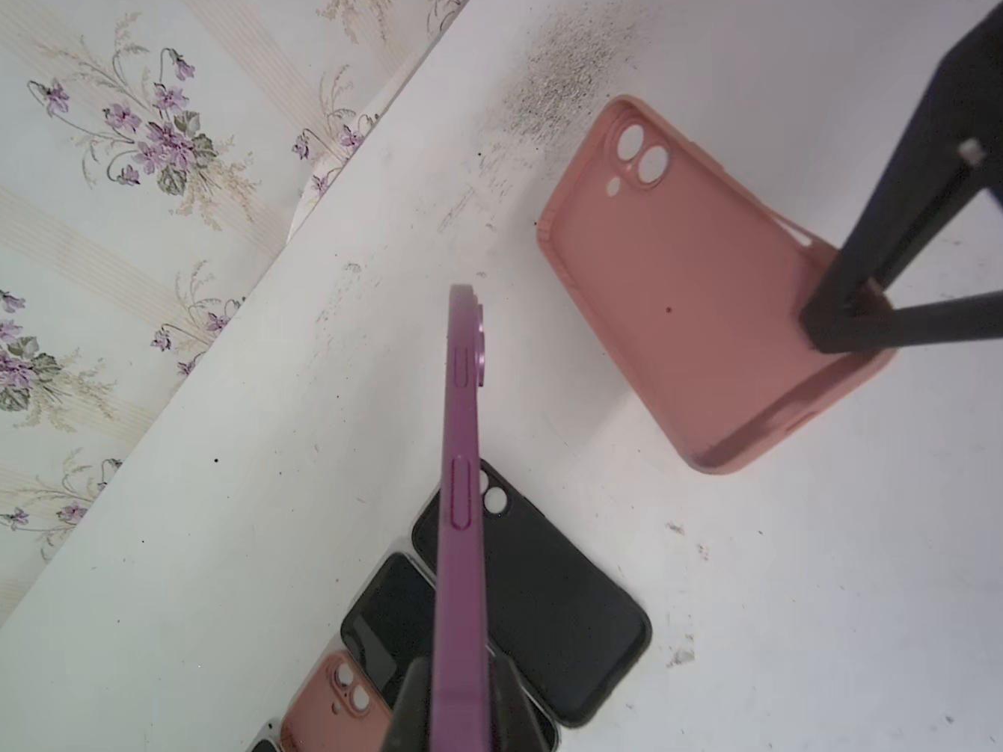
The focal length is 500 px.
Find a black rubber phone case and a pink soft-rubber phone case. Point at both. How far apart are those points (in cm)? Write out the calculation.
Black rubber phone case: at (385, 631), depth ≈ 33.3 cm
Pink soft-rubber phone case: at (689, 276), depth ≈ 20.0 cm
Offset across the image ≈ 23.6 cm
Depth offset = 33.3 - 20.0 = 13.3 cm
Straight-line distance = sqrt(offset across the image^2 + depth offset^2) = sqrt(23.6^2 + 13.3^2) = 27.1 cm
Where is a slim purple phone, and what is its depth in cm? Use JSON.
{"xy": [460, 712], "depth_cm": 7.2}
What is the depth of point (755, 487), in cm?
27.8
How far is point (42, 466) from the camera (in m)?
0.496
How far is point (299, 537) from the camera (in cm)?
39.5
